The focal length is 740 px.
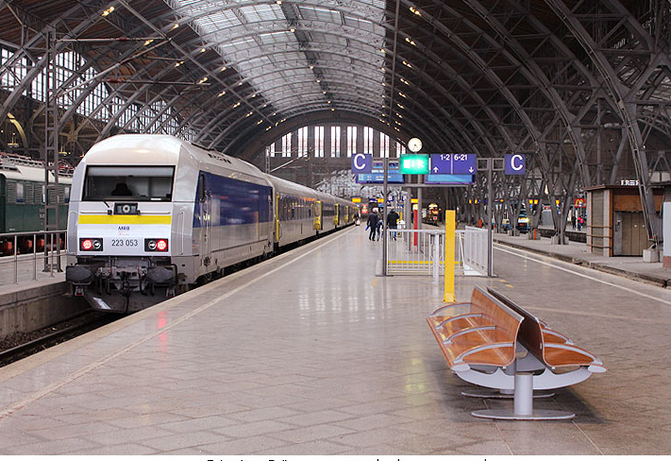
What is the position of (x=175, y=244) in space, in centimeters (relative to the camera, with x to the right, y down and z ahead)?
(-291, 25, 1337)

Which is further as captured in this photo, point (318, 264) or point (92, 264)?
point (318, 264)

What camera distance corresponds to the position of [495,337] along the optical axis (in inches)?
251

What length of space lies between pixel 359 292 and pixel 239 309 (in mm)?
3408

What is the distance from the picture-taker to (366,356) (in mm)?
7997

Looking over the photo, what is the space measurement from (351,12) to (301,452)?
40.2 meters

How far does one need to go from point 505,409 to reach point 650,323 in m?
5.91

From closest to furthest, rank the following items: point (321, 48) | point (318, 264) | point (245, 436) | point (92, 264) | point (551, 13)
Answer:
point (245, 436) < point (92, 264) < point (318, 264) < point (551, 13) < point (321, 48)

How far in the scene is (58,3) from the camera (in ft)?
125

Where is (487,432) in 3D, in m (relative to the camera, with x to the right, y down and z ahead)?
(1.07, 1.42, 5.19)

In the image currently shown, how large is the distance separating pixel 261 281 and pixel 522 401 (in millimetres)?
11614

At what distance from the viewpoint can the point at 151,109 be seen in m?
60.7

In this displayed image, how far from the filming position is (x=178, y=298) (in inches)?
520

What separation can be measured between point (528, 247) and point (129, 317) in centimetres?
2633

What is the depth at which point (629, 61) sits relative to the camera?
2735 cm

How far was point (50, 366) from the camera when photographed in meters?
7.52

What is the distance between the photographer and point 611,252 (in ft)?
86.3

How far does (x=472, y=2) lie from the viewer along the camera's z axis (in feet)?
96.3

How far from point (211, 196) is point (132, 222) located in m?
2.35

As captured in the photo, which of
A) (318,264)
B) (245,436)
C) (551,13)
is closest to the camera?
(245,436)

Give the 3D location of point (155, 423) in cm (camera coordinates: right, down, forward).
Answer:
(-132, 142, 543)

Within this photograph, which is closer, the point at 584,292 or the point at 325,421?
the point at 325,421

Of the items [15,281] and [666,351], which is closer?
[666,351]
